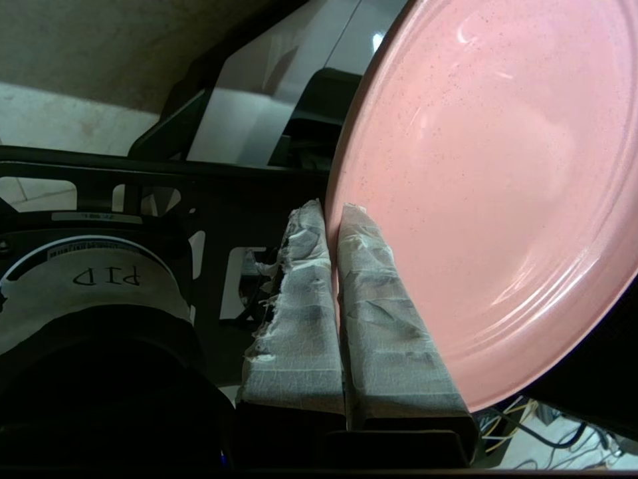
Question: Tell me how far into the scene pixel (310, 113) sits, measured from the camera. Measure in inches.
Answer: I'd estimate 18.8 inches.

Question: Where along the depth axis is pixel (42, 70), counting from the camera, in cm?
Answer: About 55.6 centimeters from the camera.

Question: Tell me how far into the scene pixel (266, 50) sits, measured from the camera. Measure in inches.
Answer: Depth: 17.1 inches.

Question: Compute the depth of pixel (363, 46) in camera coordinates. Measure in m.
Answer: Its depth is about 0.470 meters.

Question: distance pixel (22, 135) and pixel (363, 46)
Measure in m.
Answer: About 0.476 meters.

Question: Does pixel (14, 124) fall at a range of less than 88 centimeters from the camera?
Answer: yes

